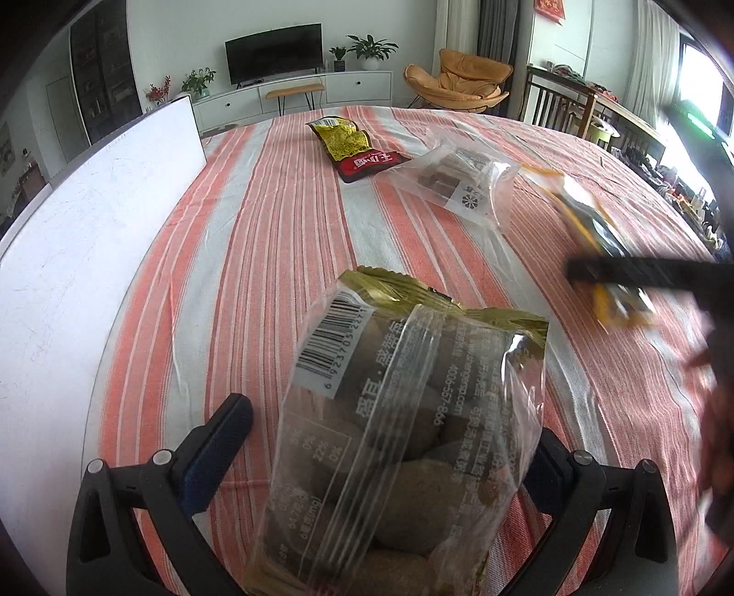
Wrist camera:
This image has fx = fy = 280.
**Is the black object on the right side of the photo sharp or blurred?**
It is blurred, as if it was moving when the photo was taken.

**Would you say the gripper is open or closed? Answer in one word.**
Open

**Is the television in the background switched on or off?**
It looks switched off.

**Depth-wise, which is further back, the spot at pixel column 217, row 277 or the spot at pixel column 186, row 224?**
The spot at pixel column 186, row 224

**How far is the striped tablecloth @ column 257, row 220 to the spot at pixel column 276, row 106 (inches)?**
101.3 inches

**Looking at this photo, what's the depth of the striped tablecloth @ column 257, row 220 (inches)?**
7.6 inches

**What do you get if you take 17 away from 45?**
Taking 17 away from 45 leaves 28.

